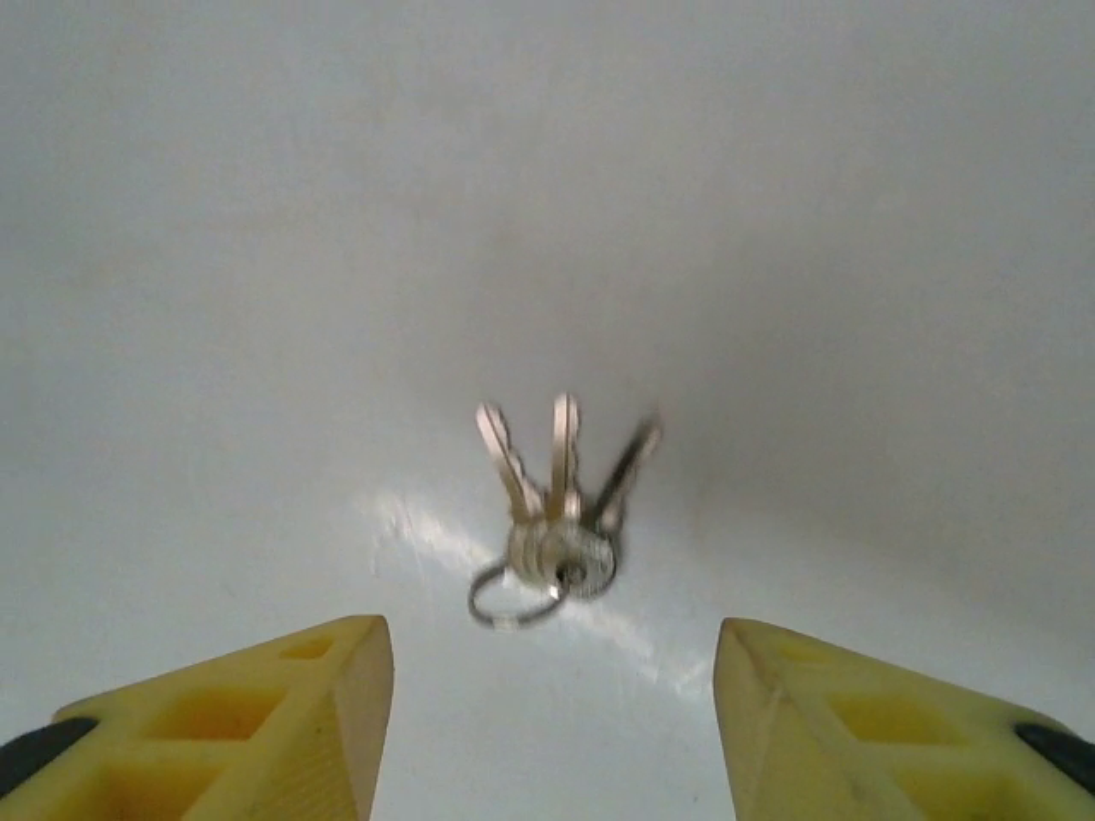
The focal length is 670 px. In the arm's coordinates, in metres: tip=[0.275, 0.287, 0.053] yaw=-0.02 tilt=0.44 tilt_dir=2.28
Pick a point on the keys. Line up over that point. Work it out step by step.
Keys: at (556, 496)
Spot straight below the gripper: (617, 548)
Offset right in the picture ≈ -0.013 m
Offset up in the picture ≈ 0.010 m
Picture right, in the arm's axes = (cos(yaw), sin(yaw)) = (cos(-0.02), sin(-0.02)) = (1.000, -0.020)
Picture up, in the arm's axes = (-sin(yaw), cos(yaw)) = (0.020, 1.000)
Move = offset right × picture right + offset up × picture up = -0.013 × (1.000, -0.020) + 0.010 × (0.020, 1.000) = (-0.013, 0.010) m
Goal = tip + move = (0.275, 0.287) + (-0.013, 0.010) = (0.262, 0.297) m
Distance to move = √((-0.013)² + 0.010²) = 0.016 m
Already lined up (within 0.02 m)? 0.016 < 0.02, so yes
